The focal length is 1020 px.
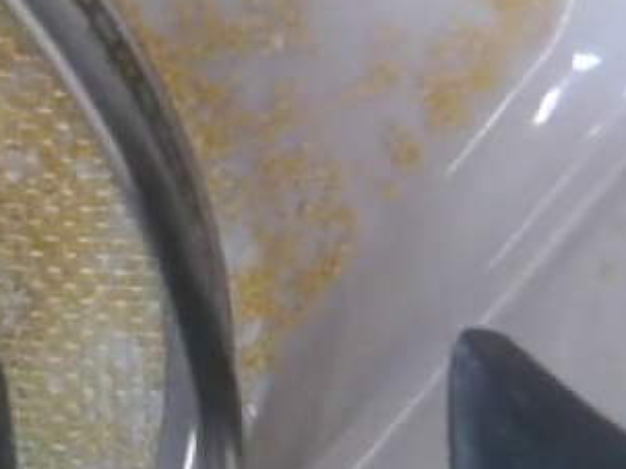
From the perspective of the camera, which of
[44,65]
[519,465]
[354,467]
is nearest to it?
[519,465]

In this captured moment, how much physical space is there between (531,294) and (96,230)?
0.068 m

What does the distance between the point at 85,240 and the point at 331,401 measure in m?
0.048

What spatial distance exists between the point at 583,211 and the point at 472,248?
0.056 feet

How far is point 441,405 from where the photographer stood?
0.324 ft

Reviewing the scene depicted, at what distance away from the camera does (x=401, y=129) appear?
0.505 feet

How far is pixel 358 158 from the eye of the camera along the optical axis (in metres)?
0.156

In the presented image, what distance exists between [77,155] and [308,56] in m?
0.038

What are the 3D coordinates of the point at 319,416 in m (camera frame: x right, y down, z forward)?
(0.001, 0.030, 0.171)

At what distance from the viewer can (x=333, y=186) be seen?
0.515 feet

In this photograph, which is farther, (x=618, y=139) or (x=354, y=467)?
(x=354, y=467)

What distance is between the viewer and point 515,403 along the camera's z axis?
98 millimetres

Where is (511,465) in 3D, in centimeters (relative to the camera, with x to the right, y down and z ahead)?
(1.7, 1.9, 9.1)

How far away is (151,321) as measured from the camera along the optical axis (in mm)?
163

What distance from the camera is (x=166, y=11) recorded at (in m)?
0.144

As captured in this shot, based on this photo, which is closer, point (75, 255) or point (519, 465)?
point (519, 465)

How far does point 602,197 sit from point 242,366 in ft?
0.202

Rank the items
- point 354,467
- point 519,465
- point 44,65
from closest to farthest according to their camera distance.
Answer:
point 519,465, point 44,65, point 354,467

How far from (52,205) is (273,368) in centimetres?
4.5

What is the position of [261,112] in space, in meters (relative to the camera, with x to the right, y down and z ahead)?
(-0.008, -0.018, 0.151)

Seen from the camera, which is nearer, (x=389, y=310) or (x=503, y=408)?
(x=503, y=408)

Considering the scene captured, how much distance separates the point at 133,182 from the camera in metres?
0.144

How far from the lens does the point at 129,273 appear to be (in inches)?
6.31
